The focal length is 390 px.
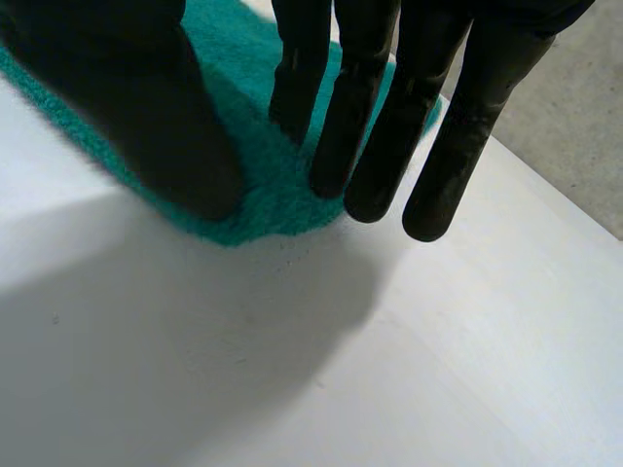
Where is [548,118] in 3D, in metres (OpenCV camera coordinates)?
(0.356, -0.166, 0.563)

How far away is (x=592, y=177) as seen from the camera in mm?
556

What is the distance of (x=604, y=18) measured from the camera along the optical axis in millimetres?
499

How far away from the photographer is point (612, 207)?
55.5 cm

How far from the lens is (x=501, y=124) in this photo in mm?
597

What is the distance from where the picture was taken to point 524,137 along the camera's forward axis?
58.7cm

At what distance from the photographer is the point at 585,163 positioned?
0.556 m

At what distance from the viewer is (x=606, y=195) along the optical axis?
554mm

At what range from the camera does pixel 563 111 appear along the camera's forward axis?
551 mm

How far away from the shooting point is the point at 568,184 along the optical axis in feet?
1.885
